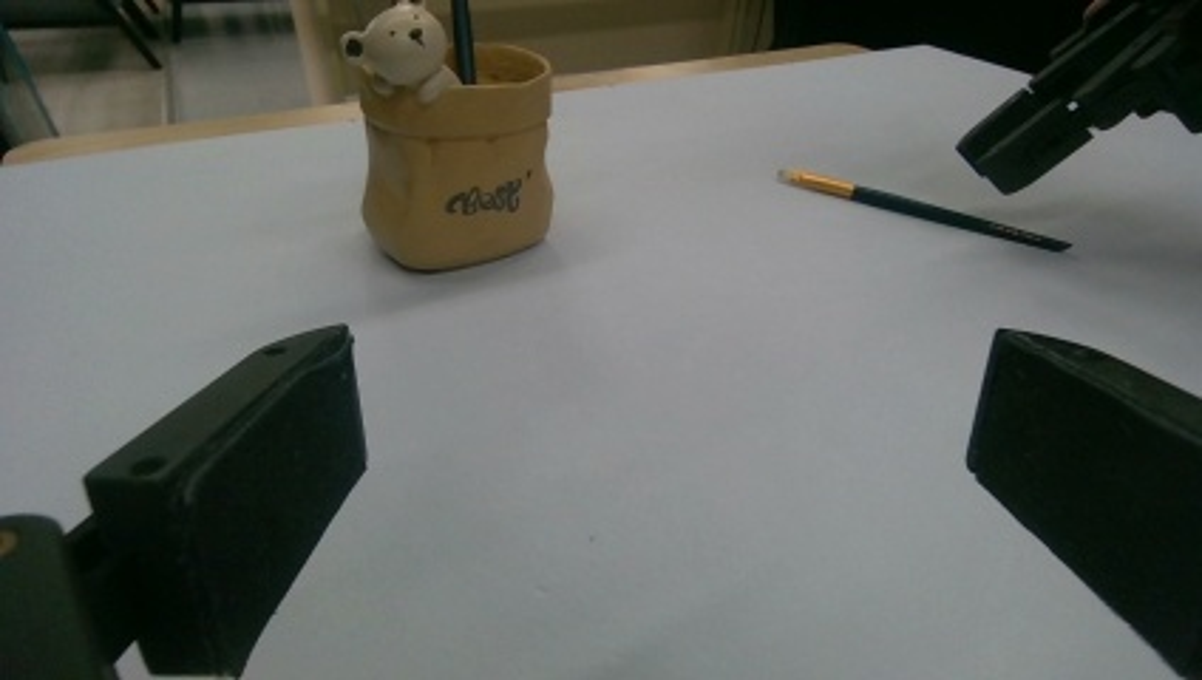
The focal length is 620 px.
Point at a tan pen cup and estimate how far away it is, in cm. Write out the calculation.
Position in the image: (457, 194)
Opposite edges: (456, 89), (460, 265)
Span in pixels = sqrt((460 - 456)**2 + (265 - 89)**2) = 176 px
Real span ~ 7.0 cm
Distance from the camera = focal length * real span / span in pixels = 620 * 7.0 / 176 = 24.7 cm
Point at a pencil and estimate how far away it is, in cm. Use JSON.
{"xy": [798, 177], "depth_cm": 35.6}
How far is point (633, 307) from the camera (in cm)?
25.7
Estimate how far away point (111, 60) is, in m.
2.690
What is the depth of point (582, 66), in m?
1.743
